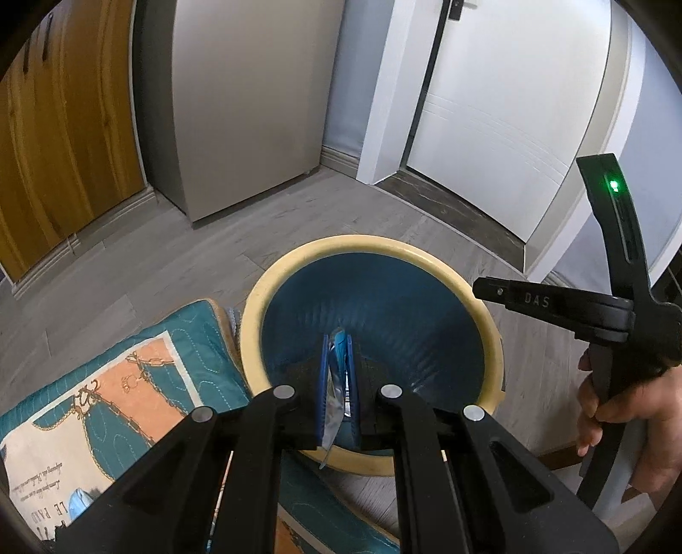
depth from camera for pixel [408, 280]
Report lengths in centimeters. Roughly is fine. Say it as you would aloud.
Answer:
thirty-three centimetres
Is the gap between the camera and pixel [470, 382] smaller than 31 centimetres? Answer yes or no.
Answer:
yes
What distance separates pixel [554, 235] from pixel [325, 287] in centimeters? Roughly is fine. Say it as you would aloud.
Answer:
eighty-one centimetres
